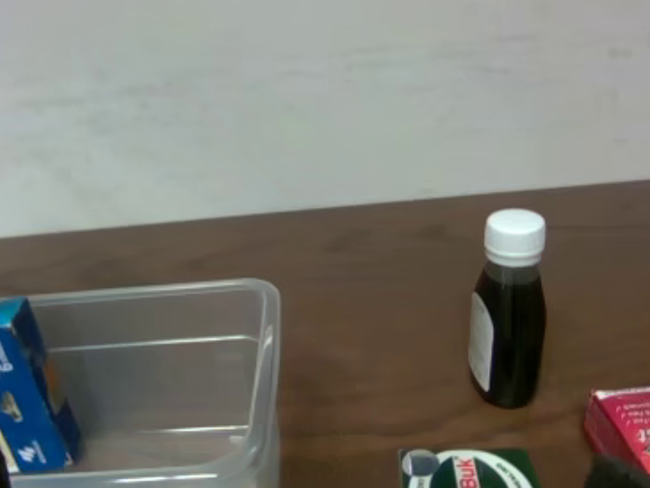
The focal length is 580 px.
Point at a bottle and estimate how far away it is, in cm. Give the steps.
Position in the image: (506, 317)
Opposite edges: (473, 306), (544, 310)
Apparent size = sqrt((544 - 473)^2 + (310 - 306)^2) = 71 px
Physical size: about 3.7 cm
Depth = focal length * physical size / apparent size = 580 * 3.7 / 71 = 30.2 cm
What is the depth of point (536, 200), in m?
0.576
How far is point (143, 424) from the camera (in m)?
0.348
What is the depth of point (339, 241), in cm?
54.8
